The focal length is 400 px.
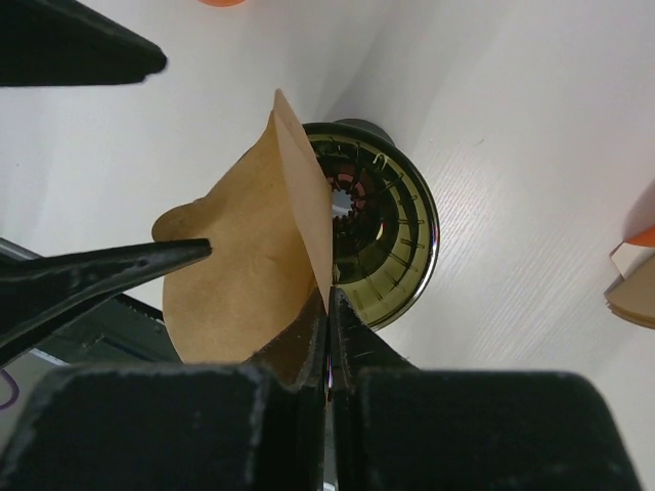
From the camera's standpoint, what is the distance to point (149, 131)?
39.1cm

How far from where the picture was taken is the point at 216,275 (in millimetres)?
148

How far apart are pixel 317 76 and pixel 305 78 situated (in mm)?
11

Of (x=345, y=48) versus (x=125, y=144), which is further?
(x=125, y=144)

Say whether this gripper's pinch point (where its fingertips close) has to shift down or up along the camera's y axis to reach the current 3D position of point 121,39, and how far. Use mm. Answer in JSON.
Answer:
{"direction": "up", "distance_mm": 72}

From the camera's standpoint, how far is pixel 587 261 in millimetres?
386

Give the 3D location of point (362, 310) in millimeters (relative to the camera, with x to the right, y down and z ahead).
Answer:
(16, 32, 209)

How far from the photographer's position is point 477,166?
14.47 inches

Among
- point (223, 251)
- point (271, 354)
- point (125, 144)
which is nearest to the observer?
point (271, 354)

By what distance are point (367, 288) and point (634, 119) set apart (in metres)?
0.300

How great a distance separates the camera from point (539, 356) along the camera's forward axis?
426 mm

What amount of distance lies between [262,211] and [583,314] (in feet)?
1.301

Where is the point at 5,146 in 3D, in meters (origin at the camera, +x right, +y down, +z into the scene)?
(-0.341, -0.106, 0.413)

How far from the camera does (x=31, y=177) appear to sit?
422 mm

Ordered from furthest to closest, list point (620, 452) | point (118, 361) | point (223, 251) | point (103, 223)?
point (118, 361) > point (103, 223) > point (223, 251) > point (620, 452)

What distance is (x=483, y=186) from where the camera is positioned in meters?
0.373

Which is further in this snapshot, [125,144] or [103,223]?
[103,223]

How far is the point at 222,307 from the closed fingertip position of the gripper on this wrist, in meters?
0.040

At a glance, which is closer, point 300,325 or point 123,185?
point 300,325

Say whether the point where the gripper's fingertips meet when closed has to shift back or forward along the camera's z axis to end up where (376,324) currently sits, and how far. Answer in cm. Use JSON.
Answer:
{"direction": "forward", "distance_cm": 5.0}

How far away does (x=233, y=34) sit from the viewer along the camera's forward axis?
353mm

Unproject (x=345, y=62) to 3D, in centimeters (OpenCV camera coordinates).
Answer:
(1.2, -16.3, 35.0)

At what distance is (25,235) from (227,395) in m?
0.536

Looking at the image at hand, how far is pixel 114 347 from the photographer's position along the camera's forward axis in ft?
1.570

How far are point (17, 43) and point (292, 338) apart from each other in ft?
0.320

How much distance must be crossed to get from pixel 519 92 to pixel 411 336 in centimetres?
25.9

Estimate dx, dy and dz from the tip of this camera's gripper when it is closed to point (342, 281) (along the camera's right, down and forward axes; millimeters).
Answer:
(7, 2, 79)
